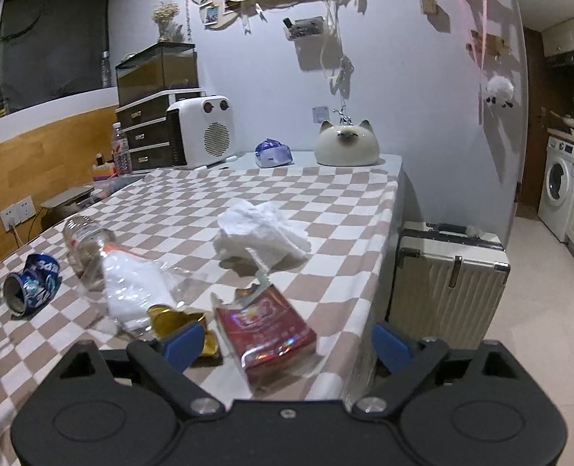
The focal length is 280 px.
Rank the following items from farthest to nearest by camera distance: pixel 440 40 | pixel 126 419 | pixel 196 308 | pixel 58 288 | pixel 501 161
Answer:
pixel 501 161
pixel 440 40
pixel 58 288
pixel 196 308
pixel 126 419

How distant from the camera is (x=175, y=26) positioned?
0.898 meters

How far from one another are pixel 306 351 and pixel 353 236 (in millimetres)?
200

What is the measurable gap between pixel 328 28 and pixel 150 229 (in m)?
0.804

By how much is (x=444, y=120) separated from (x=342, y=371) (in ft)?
2.749

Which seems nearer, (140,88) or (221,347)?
(221,347)

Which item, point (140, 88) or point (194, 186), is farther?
point (140, 88)

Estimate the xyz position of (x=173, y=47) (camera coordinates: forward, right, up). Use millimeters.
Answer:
(846, -424, 709)

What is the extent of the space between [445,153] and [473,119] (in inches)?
5.88

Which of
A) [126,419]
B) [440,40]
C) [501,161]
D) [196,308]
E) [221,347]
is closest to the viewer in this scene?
[126,419]

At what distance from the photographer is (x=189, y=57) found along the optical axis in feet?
3.069

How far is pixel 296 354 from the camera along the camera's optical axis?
0.582ft

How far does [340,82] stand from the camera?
82.0 centimetres

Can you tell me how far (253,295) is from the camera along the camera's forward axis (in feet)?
0.743

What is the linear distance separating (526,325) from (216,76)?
5.951 ft

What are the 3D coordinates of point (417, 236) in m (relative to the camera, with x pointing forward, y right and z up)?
(0.791, 0.388, -0.007)

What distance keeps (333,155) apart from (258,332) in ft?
1.993

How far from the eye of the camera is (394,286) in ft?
2.582

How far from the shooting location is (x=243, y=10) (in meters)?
0.811

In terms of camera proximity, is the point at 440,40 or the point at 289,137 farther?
the point at 289,137

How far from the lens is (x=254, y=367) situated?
0.166m

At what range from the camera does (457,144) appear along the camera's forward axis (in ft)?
2.424

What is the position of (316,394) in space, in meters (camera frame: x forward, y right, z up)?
(0.153, 0.018, -0.098)
